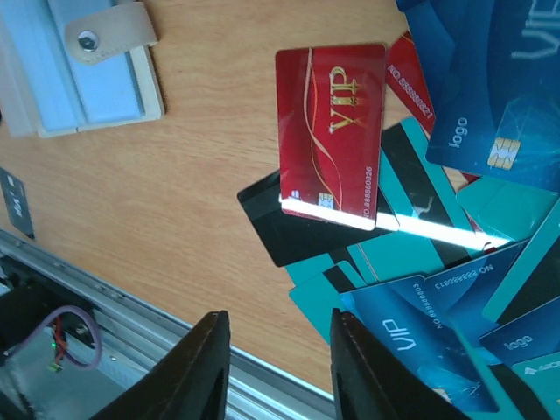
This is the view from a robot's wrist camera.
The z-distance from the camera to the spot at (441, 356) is 18.0 centimetres.
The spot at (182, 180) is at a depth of 23.6 centimetres.
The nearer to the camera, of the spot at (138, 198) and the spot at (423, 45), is the spot at (423, 45).
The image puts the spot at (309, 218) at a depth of 19.2 centimetres.
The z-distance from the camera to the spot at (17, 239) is 44.0 centimetres.
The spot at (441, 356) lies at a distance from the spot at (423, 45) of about 15.2 centimetres.
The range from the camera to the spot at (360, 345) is 7.1 centimetres.
